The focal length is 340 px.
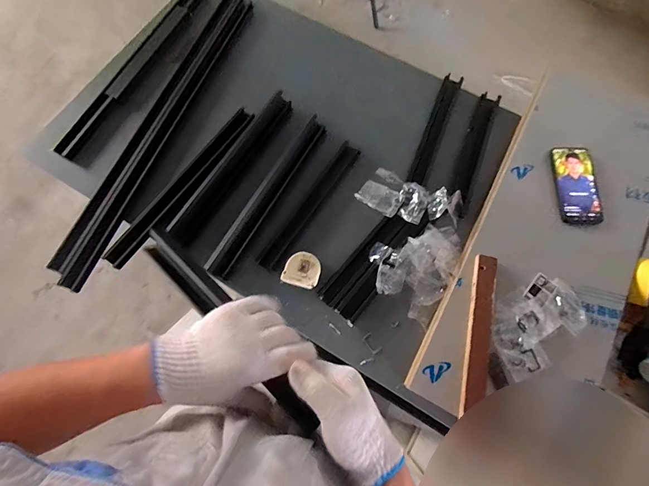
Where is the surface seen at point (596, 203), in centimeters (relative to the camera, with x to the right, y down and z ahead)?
(52.4, -7.7, 65.4)

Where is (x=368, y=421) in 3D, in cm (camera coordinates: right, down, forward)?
(4.3, 17.3, 33.1)

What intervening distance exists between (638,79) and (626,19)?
0.30 metres

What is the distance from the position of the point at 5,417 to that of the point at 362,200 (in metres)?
0.59

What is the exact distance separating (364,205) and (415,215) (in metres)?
0.10

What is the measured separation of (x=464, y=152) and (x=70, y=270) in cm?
83.8

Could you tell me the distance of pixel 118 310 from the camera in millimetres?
1483

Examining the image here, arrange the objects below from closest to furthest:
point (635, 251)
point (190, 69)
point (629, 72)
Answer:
point (635, 251) → point (190, 69) → point (629, 72)

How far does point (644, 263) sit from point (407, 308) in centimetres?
44.2

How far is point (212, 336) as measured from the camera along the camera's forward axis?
1.168ft

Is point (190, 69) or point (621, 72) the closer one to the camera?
point (190, 69)

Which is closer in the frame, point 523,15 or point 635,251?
point 635,251

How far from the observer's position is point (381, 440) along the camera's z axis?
0.33m

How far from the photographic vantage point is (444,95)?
772mm

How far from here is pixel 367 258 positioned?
2.151ft

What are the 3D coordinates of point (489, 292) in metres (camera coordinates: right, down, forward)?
(0.287, 0.087, 0.591)

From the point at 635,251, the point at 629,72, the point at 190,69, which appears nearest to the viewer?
the point at 635,251

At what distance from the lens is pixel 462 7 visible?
6.009 ft

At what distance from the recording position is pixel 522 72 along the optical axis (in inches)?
75.24

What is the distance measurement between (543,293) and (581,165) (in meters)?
0.28

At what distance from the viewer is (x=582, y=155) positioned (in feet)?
2.24

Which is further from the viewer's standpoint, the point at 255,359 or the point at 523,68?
the point at 523,68

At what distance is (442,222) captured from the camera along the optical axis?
69.3 centimetres
